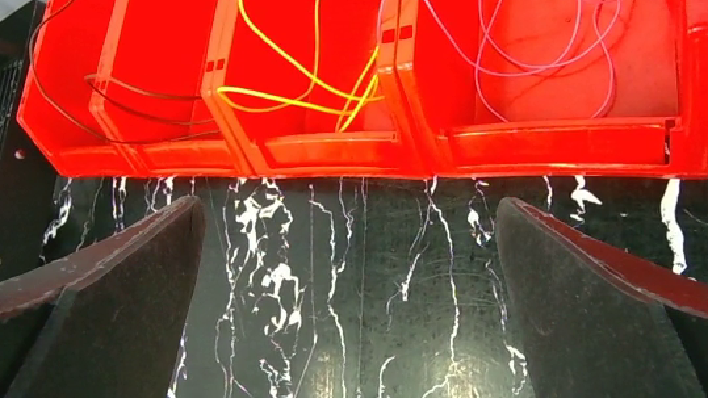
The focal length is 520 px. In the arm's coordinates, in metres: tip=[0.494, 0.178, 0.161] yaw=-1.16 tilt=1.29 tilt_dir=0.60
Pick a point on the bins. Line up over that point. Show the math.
Bins: at (325, 153)
Spot straight below the gripper: (504, 265)
Error right in the image ≈ -0.081 m
Error up in the image ≈ 0.064 m
Image right, in the arm's axes = (cos(yaw), sin(yaw)) = (cos(-1.16), sin(-1.16)) = (0.399, -0.917)
Image up, in the arm's axes = (-sin(yaw), cos(yaw)) = (0.917, 0.399)
Move = error right * image right + error up * image up = -0.081 * (0.399, -0.917) + 0.064 * (0.917, 0.399) = (0.026, 0.100) m
Target = tip + move = (0.494, 0.178) + (0.026, 0.100) = (0.520, 0.278) m
Distance to move = sqrt(0.026^2 + 0.100^2) = 0.103 m
Lined up already (within 0.02 m)? 0.103 >= 0.02, so no
